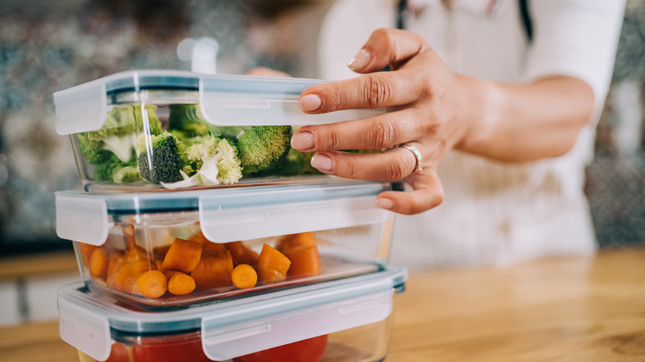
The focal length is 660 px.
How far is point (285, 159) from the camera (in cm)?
40.3
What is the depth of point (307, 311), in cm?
39.9
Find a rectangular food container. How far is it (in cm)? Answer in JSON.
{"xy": [224, 240], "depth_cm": 37.1}
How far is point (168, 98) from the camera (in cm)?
35.6
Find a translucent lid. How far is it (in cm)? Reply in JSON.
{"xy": [229, 210], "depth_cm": 37.1}
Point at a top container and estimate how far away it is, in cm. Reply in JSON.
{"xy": [188, 130], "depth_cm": 36.6}
